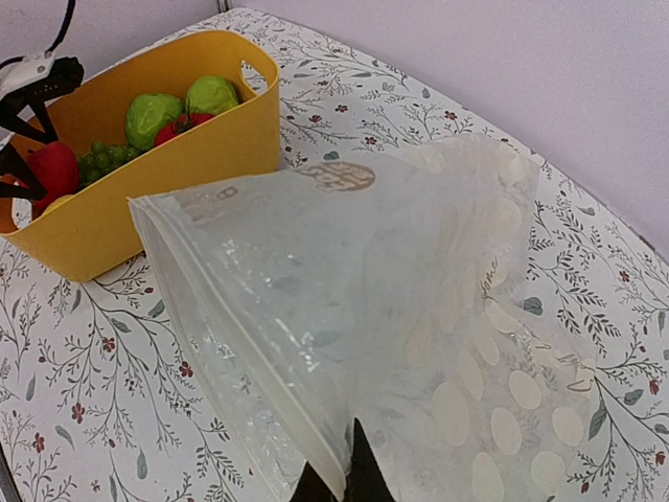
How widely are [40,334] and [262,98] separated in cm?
33.2

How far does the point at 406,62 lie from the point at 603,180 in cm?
33.6

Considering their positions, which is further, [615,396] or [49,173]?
[49,173]

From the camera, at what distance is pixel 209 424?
24.6 centimetres

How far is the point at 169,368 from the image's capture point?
0.270 metres

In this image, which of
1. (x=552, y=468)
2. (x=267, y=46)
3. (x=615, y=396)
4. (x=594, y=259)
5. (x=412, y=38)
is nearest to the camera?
(x=552, y=468)

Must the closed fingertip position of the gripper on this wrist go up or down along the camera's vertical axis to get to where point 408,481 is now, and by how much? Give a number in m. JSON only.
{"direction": "down", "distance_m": 0.115}

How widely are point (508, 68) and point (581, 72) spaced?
98 millimetres

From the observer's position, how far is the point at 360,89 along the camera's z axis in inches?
18.49

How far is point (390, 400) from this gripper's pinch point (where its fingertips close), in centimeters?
16.6

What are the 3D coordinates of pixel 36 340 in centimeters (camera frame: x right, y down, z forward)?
(-31.7, 9.7, 27.5)

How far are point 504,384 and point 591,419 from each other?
99 millimetres

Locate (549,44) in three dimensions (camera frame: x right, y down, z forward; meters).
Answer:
(0.246, -0.235, 0.312)

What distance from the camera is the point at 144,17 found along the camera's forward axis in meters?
0.603

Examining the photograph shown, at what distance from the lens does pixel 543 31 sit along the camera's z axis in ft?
1.008

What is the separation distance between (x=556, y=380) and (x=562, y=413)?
31 mm

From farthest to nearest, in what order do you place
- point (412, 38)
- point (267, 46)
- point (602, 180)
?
1. point (267, 46)
2. point (412, 38)
3. point (602, 180)

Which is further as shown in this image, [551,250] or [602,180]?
[602,180]

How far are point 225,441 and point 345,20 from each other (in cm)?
61.5

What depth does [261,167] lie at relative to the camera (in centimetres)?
34.2

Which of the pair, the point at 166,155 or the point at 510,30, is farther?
the point at 510,30

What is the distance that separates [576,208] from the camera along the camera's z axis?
35.5cm

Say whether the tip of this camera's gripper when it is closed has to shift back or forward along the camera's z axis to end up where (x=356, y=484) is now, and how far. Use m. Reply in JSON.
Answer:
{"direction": "back", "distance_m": 0.032}

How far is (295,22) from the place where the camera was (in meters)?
0.611

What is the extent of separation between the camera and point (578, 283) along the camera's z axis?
304mm

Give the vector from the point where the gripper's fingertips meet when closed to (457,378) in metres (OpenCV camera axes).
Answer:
(0.094, 0.049, 0.163)

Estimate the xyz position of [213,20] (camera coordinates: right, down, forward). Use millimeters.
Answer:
(-273, -510, 651)
